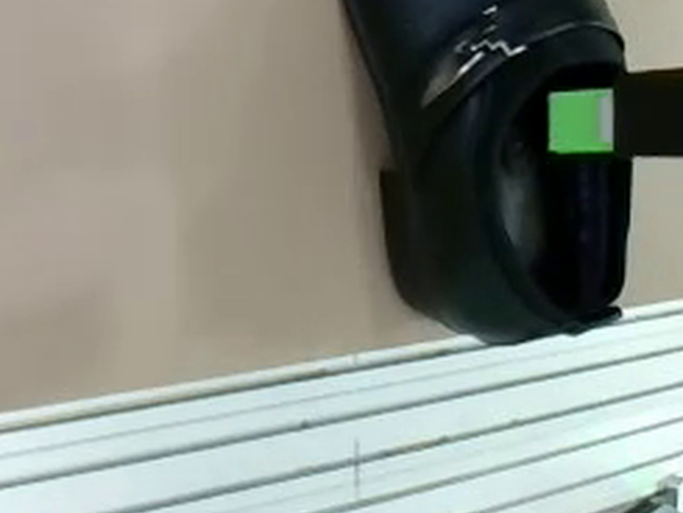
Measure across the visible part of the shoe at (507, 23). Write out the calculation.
Real size ≈ 10.2 cm
Edges: (359, 51), (606, 5)
Size in pixels = √((606 − 359)² + (51 − 5)²) = 251 px
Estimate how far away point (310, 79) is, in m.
0.412
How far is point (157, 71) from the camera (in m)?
0.378
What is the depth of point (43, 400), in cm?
38.4
